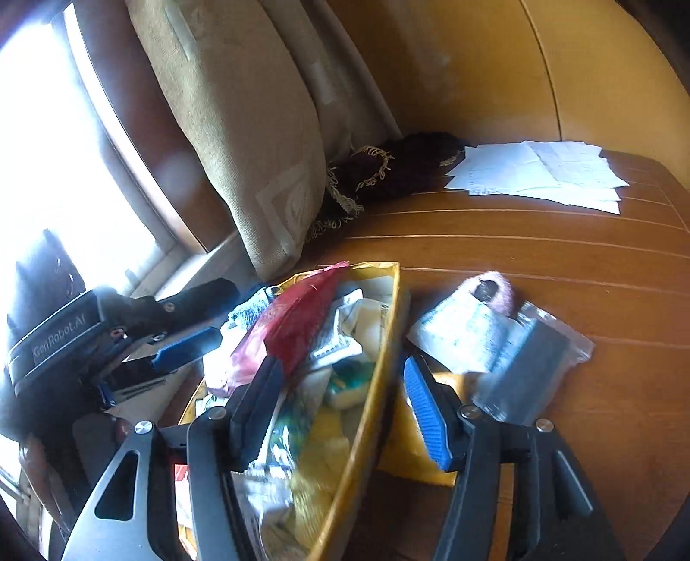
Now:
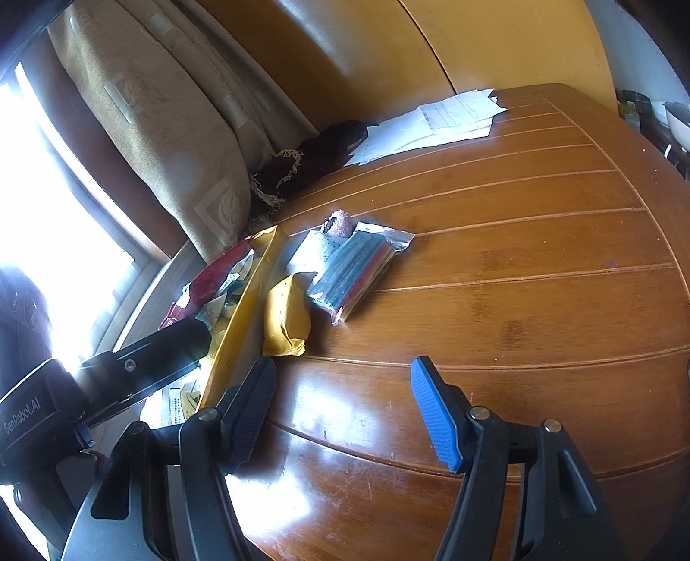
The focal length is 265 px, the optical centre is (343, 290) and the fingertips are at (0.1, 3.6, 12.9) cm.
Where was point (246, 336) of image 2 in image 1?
[370, 446]
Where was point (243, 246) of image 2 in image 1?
[338, 276]
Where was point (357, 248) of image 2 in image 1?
[547, 352]
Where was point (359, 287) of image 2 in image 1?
[544, 407]
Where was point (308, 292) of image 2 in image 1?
[475, 399]
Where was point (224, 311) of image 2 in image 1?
[330, 398]
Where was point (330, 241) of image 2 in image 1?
[498, 321]
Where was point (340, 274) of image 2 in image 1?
[530, 387]
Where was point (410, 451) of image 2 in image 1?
out of view
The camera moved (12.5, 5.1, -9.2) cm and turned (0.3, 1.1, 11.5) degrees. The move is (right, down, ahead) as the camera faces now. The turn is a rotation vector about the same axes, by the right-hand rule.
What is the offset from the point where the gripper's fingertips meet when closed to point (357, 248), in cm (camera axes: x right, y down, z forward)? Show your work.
In image 1: (547, 352)
Lens distortion: too large to triangulate
Depth ≈ 23.0 cm
Right of the camera = (x - centre x) * depth / focal length = (357 - 343) * 23.0 / 265 = 1.2 cm
Down from the camera = (y - centre y) * depth / focal length = (248 - 290) * 23.0 / 265 = -3.6 cm
From the fingertips = (right, down, depth) - fingertips = (1.2, -3.6, 23.0) - (0.1, 3.6, 12.9) = (1.1, -7.2, 10.1) cm
Would the fingertips close on that exact spot? no
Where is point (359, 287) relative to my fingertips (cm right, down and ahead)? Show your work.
In image 1: (544, 407)
Lens distortion: too large to triangulate
Depth ≈ 21.6 cm
Right of the camera = (x - centre x) * depth / focal length = (359 - 343) * 21.6 / 265 = 1.3 cm
Down from the camera = (y - centre y) * depth / focal length = (287 - 290) * 21.6 / 265 = -0.2 cm
From the fingertips = (right, down, depth) - fingertips = (1.3, -0.2, 21.6) - (0.1, 3.6, 12.9) = (1.2, -3.8, 8.7) cm
Would the fingertips close on that exact spot? no
